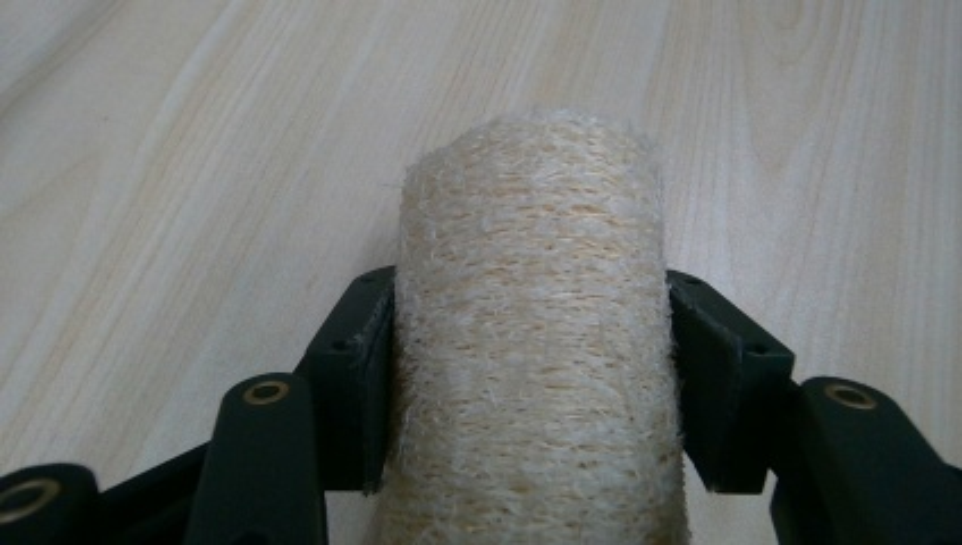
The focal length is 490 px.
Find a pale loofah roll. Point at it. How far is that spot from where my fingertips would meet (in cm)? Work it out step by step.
Where the fingertips would meet: at (523, 305), depth ~ 11.4 cm
Pale loofah roll: at (536, 459), depth ~ 5.3 cm
Forward = object depth - fingertip depth = 5.3 - 11.4 = -6.1 cm
Right of the fingertips ~ -0.4 cm
Down from the fingertips ~ 1.3 cm
Distance = sqrt(forward**2 + right**2 + down**2) = sqrt((-6.1)**2 + (-0.4)**2 + 1.3**2) = 6.2 cm
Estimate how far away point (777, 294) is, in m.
0.121
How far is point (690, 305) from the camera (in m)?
0.078
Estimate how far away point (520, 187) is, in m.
0.062
